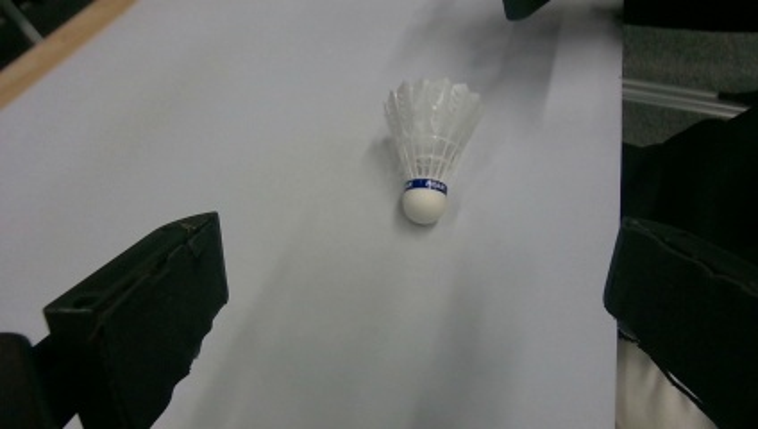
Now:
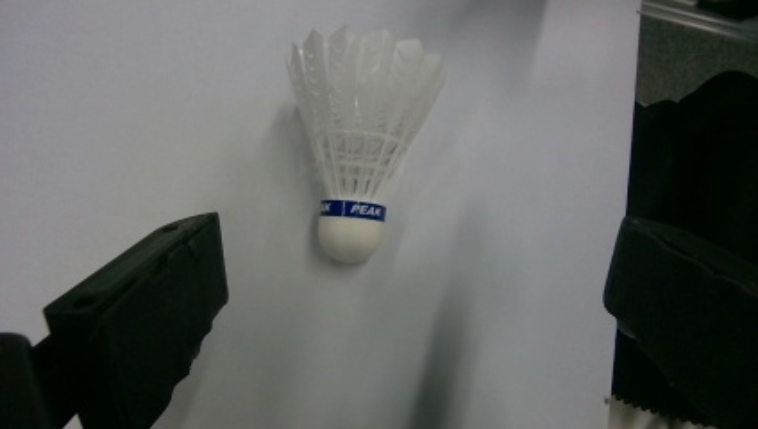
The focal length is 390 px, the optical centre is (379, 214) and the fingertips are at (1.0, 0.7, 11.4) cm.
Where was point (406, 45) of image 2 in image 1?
[459, 87]
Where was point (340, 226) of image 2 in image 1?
[418, 195]
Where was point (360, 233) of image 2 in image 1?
[430, 200]
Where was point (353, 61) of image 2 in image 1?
[427, 96]
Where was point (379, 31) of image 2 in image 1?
[443, 78]
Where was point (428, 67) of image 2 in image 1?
[472, 100]
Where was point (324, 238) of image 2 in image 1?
[406, 206]
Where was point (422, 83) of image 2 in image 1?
[469, 109]
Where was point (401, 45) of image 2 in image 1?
[455, 87]
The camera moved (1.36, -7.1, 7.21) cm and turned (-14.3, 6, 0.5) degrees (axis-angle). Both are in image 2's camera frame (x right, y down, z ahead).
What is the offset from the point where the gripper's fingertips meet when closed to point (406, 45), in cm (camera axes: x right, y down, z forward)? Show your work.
In image 1: (459, 87)
Lens distortion: small
With the camera's turn undone = (459, 87) rotated by (14.3, -6, -0.5) degrees = (423, -30)
Shift in y = -30 - 45 = -75 px
Pixels from centre = -30 - 214 = -244 px
Depth = (focal length * move down - pixels from centre * move ahead) / shift = (390 * (-7.1) - (-244) * 7.21) / (-75) = (-2769 - (-1759.24)) / (-75) = -1009.76 / (-75) = 13.5 cm
Right of the camera = (x - centre x) * depth / focal length = (406 - 379) * 13.5 / 390 = 0.9 cm
Down from the camera = (y - centre y) * depth / focal length = (45 - 214) * 13.5 / 390 = -5.8 cm
From the fingertips = (right, down, depth) - fingertips = (0.9, -5.8, 13.5) - (1.0, 0.7, 11.4) = (-0.1, -6.5, 2.1) cm
Would the fingertips close on that exact spot? no
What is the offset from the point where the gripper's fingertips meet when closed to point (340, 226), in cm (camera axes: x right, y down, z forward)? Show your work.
In image 1: (418, 195)
Lens distortion: small
With the camera's turn undone = (418, 195) rotated by (14.3, -6, -0.5) degrees = (377, 94)
Shift in y = 94 - 226 = -132 px
Pixels from centre = 94 - 214 = -120 px
Depth = (focal length * move down - pixels from centre * move ahead) / shift = (390 * (-7.1) - (-120) * 7.21) / (-132) = (-2769 - (-865.2)) / (-132) = -1903.8 / (-132) = 14.4 cm
Right of the camera = (x - centre x) * depth / focal length = (340 - 379) * 14.4 / 390 = -1.4 cm
Down from the camera = (y - centre y) * depth / focal length = (226 - 214) * 14.4 / 390 = 0.4 cm
From the fingertips = (right, down, depth) - fingertips = (-1.4, 0.4, 14.4) - (1.0, 0.7, 11.4) = (-2.4, -0.3, 3.0) cm
Would the fingertips close on that exact spot? no
